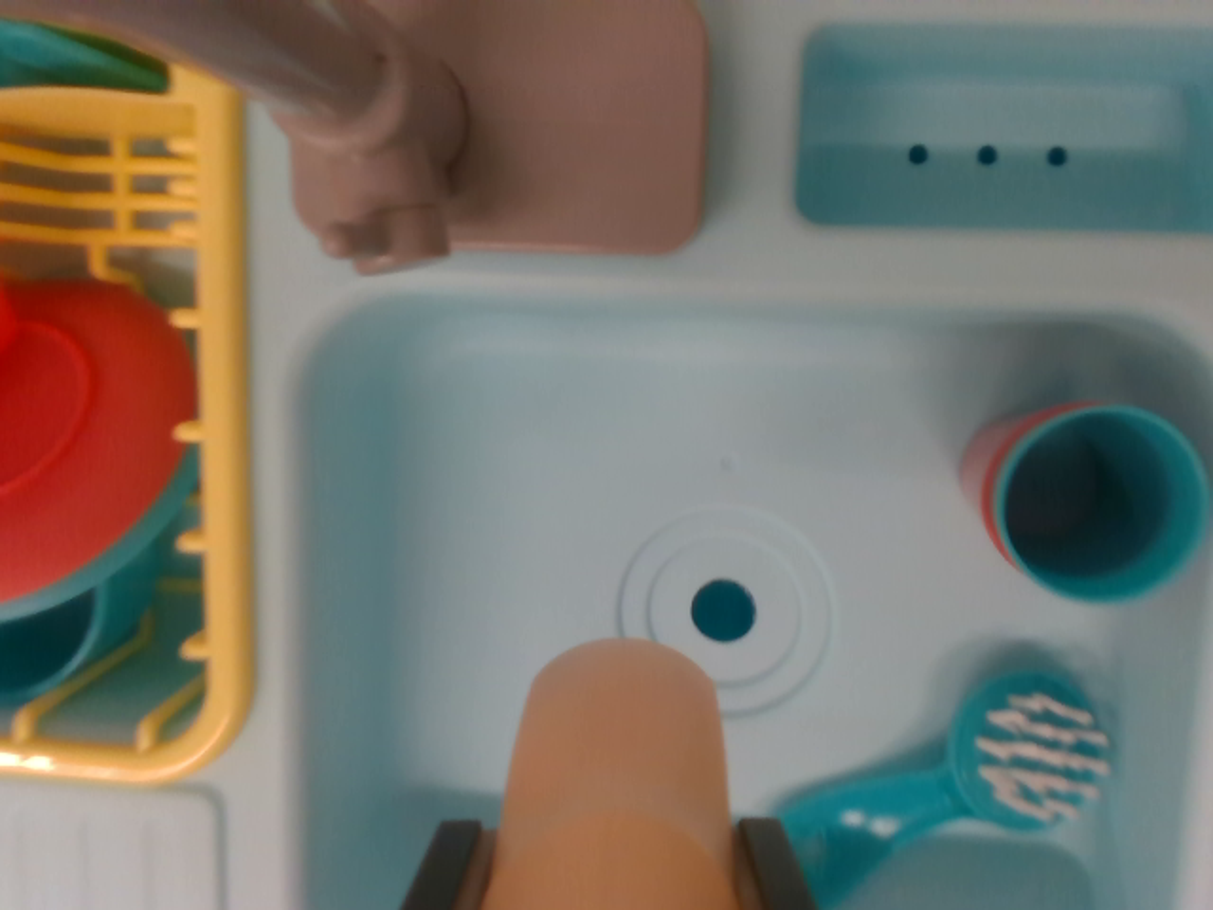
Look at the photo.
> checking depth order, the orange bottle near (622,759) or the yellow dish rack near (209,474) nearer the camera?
the orange bottle
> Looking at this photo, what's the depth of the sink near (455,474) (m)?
0.322 metres
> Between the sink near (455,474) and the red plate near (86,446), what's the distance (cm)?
9.3 centimetres
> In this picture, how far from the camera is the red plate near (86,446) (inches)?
10.9 inches
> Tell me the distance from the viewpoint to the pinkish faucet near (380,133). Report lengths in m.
0.192 metres
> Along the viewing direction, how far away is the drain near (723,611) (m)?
0.321 metres
